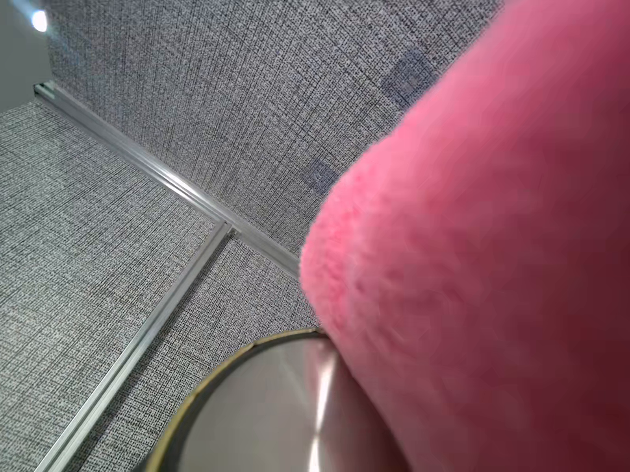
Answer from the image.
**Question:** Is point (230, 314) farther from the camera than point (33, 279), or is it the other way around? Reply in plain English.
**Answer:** Point (230, 314), I'd say.

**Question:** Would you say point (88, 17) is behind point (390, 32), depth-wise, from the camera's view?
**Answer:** Yes

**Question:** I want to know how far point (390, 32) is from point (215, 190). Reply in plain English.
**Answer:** Close to 489 mm.

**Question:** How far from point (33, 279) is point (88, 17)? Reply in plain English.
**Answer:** Approximately 449 mm.

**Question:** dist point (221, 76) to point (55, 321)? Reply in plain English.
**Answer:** About 491 mm apart.

